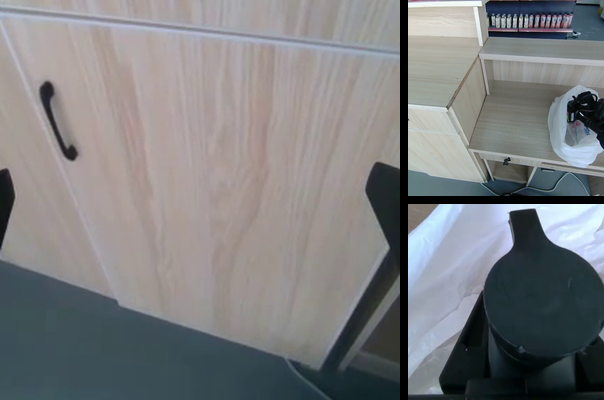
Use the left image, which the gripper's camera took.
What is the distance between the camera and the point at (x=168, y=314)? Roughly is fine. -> 94 cm.
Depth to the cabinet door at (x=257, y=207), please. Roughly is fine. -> 57 cm.
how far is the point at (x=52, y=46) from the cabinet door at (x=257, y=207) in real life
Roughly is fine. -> 30 cm.
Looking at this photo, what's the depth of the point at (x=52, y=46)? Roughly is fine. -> 45 cm.
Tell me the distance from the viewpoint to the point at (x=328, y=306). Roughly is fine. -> 72 cm.
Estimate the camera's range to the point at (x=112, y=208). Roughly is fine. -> 67 cm.
